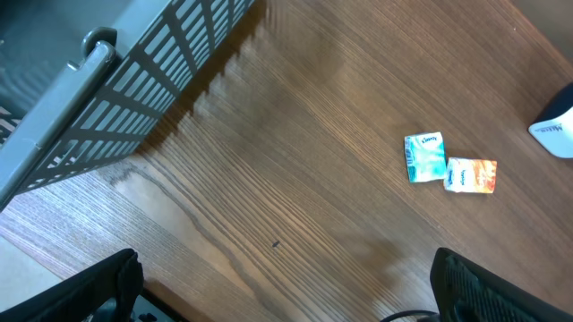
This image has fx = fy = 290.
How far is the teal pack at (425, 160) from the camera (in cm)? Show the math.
Physical size: about 7.1 cm
Edge pixels: (422, 134), (428, 180)
Size in the image = sqrt((428 - 422)^2 + (180 - 134)^2) = 46 px
Distance from the camera = focal length * physical size / size in the image = 290 * 7.1 / 46 = 44.8 cm
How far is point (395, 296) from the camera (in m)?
0.47
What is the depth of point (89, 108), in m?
0.20
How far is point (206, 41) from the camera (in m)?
0.32
